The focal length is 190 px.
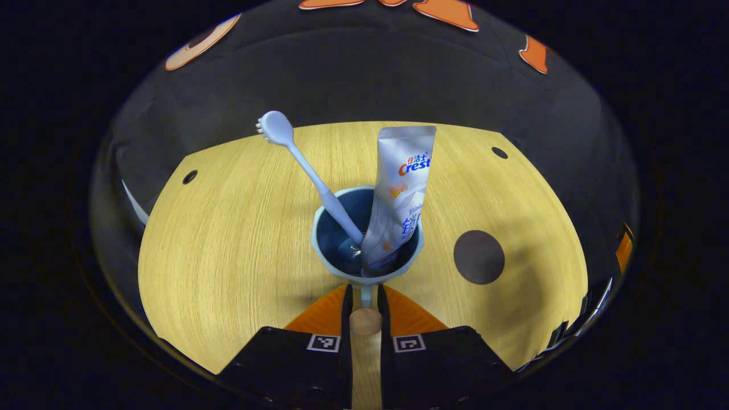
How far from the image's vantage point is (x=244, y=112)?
1.011 feet

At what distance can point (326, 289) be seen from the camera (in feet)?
0.646

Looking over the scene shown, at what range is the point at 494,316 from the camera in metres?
0.165

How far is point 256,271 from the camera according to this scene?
207 millimetres

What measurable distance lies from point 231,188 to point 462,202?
0.440 m

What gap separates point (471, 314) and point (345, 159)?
36.1 centimetres

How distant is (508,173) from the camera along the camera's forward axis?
0.346 m

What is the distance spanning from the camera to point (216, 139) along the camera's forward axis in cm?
34.5

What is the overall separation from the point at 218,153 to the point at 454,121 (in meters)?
0.714

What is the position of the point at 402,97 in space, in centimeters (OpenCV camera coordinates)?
(9.7, -31.7, 37.0)

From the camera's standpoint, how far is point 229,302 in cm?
16.9

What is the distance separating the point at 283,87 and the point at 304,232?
35.2 cm

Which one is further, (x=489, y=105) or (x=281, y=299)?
(x=489, y=105)

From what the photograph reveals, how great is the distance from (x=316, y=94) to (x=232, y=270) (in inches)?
16.67

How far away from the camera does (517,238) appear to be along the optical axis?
9.36 inches

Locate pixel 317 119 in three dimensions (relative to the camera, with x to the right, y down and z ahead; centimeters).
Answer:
(-11.7, -25.5, 40.0)

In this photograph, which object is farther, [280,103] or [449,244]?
[280,103]

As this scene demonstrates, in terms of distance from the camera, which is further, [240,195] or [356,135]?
[356,135]

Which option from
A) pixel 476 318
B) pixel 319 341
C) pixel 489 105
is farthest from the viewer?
pixel 489 105

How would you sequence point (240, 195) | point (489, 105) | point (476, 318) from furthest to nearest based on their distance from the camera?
point (489, 105) → point (240, 195) → point (476, 318)

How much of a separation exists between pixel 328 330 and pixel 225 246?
0.831 feet

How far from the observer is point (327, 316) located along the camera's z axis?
8.4cm

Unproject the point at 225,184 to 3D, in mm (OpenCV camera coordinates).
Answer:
(-294, -59, 302)
